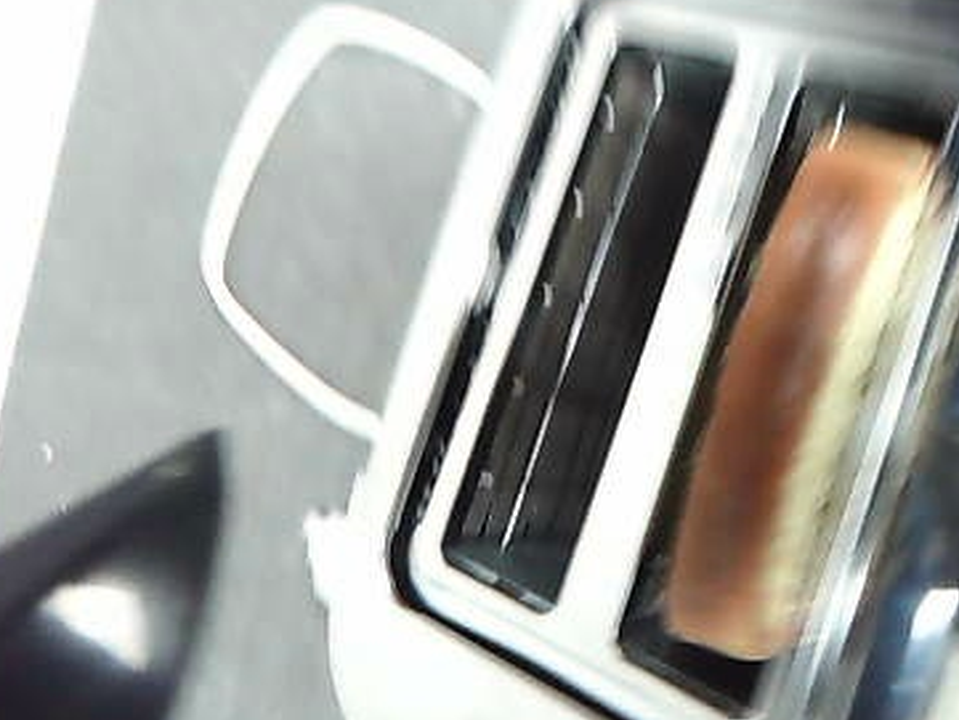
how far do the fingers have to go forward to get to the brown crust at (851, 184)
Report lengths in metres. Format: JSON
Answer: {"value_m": 0.115}
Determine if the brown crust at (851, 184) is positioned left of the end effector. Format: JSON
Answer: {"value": false}
